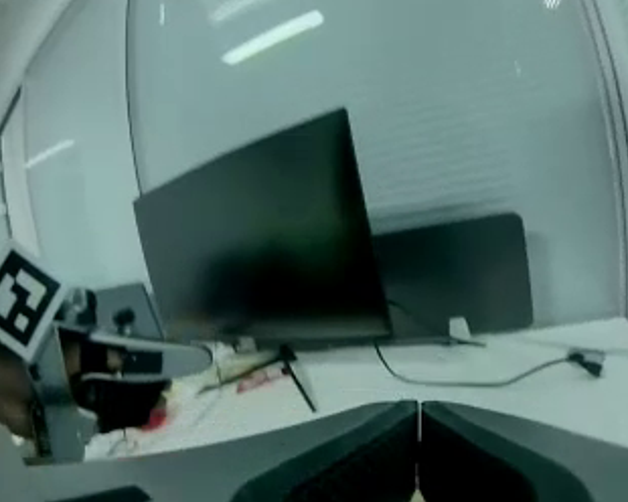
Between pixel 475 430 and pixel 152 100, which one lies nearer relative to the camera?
pixel 475 430

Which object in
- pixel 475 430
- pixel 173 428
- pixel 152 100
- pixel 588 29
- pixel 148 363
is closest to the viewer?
pixel 475 430

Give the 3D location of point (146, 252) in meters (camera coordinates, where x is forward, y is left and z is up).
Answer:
(0.791, 0.431, -0.002)

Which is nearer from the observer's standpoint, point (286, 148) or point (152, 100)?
point (286, 148)

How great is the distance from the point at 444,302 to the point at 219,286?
455mm

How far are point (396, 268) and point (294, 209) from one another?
231mm

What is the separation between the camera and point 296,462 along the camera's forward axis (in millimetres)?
68

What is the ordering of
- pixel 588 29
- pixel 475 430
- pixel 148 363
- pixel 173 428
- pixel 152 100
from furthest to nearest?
pixel 152 100, pixel 173 428, pixel 588 29, pixel 148 363, pixel 475 430

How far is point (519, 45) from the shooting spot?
41.6 cm

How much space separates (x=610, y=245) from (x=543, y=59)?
1.262 ft

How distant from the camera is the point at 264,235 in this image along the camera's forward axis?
21.65 inches

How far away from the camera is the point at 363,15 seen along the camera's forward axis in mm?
556

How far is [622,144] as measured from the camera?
34.5 centimetres

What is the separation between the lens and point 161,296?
794mm

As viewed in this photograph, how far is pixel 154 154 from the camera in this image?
3.148 ft

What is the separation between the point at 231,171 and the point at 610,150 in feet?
2.30

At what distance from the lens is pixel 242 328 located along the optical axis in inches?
25.05

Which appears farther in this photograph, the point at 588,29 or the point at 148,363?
the point at 588,29

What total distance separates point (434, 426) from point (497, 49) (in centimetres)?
63.5

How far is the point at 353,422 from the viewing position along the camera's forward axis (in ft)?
0.29

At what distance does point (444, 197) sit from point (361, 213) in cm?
21.9

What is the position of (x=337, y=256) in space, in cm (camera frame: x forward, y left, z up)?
(47.6, -3.5, -0.8)

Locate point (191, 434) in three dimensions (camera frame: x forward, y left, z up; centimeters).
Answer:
(53.3, 24.4, -33.1)
